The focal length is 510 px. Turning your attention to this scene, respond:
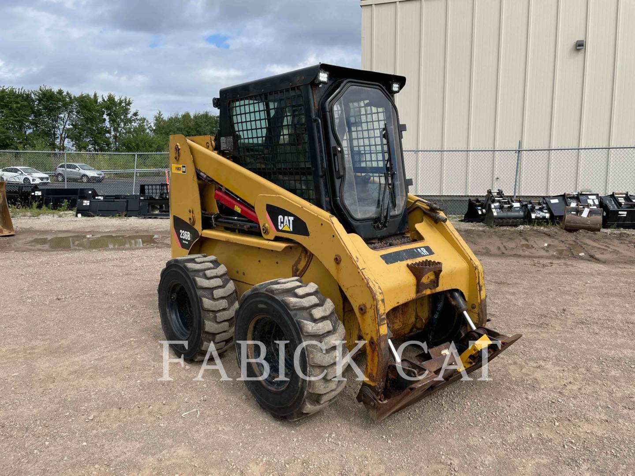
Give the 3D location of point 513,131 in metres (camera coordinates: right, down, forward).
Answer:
(5.62, -3.08, 14.55)

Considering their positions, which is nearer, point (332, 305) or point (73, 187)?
point (332, 305)

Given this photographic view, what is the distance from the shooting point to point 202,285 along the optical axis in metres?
4.13

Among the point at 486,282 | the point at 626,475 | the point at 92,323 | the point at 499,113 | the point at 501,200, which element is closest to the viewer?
the point at 626,475

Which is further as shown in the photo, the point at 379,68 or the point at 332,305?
the point at 379,68

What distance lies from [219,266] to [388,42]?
42.8ft

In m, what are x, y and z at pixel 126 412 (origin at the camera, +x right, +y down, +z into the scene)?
(-1.36, 1.24, 3.61)

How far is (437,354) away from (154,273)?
17.5 ft

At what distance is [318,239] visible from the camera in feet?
11.6

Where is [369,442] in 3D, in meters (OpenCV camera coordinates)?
(0.33, 1.31, 3.24)

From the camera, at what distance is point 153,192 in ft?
53.2

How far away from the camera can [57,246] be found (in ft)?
33.9

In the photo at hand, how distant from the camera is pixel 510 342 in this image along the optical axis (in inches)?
146

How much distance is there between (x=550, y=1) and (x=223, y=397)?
48.1 ft

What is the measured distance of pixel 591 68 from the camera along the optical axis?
1388 cm

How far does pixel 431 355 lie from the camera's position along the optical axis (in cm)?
356

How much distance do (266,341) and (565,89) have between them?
44.4 ft

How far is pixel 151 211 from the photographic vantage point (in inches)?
598

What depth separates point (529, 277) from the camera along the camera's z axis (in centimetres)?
736

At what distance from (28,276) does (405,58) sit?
1206cm

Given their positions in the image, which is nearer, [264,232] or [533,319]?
[264,232]

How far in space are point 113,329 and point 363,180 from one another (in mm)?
3180

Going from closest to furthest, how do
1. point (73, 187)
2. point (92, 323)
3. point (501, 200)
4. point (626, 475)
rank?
point (626, 475)
point (92, 323)
point (501, 200)
point (73, 187)
